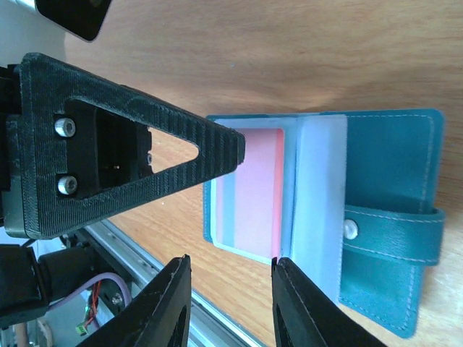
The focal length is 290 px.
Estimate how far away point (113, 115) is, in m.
0.155
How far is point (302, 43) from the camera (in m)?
0.171
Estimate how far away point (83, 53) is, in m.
0.387
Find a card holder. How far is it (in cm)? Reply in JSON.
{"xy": [394, 146], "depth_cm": 12.8}
